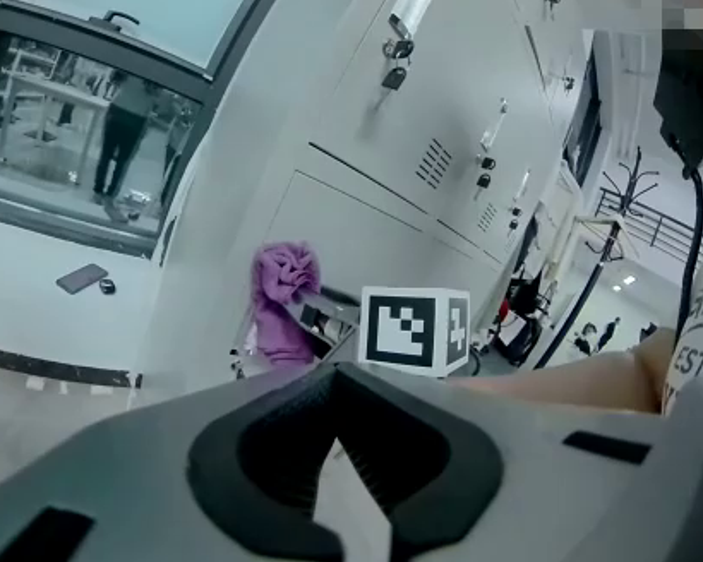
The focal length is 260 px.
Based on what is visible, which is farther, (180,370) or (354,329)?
(180,370)

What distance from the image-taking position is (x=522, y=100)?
42.9cm

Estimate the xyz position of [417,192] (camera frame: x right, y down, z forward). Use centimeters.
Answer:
(10.3, -13.4, 37.7)

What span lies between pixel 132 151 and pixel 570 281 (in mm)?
7567

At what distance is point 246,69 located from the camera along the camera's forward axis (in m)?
0.398

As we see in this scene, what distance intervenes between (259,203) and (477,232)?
525 millimetres

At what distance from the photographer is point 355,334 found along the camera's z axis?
21.7cm

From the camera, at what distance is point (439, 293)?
186mm

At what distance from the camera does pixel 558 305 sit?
5411mm

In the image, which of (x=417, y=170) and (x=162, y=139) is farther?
(x=162, y=139)

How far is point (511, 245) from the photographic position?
82.0 cm

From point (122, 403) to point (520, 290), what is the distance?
9.182 feet

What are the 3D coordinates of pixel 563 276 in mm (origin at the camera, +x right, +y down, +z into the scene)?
(4931, 57, 5202)

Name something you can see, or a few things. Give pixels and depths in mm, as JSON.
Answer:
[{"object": "cloth", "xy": [283, 336], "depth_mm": 288}]

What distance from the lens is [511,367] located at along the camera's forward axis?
2172mm

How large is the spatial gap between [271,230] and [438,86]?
29.6 cm

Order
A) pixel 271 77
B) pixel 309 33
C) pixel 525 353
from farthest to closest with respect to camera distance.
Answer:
pixel 525 353 → pixel 271 77 → pixel 309 33

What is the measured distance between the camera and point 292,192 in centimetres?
25.7
